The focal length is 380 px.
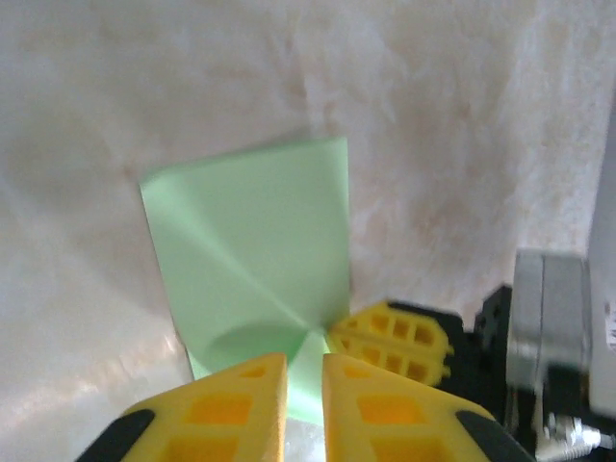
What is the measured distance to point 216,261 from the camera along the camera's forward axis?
0.533 feet

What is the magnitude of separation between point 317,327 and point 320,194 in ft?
0.243

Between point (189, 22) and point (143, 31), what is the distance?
1.7cm

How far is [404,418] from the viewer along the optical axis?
0.072 m

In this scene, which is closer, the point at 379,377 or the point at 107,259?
the point at 379,377

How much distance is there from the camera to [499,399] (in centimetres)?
16.7

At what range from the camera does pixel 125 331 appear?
143 mm

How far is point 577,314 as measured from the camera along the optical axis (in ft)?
0.401

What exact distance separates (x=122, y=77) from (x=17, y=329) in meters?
0.089

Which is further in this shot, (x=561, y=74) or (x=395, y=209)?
(x=561, y=74)

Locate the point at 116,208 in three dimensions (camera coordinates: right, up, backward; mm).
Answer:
(-65, 9, -133)

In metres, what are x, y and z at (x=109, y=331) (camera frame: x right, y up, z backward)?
(-0.071, -0.036, -0.140)

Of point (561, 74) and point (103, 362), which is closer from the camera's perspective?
point (103, 362)

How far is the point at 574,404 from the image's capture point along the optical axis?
121 millimetres

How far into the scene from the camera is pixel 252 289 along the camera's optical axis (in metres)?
0.178

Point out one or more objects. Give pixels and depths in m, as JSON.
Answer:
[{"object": "paper", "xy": [250, 251], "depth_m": 0.173}]

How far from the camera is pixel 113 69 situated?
0.124 m

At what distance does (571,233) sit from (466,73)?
350mm
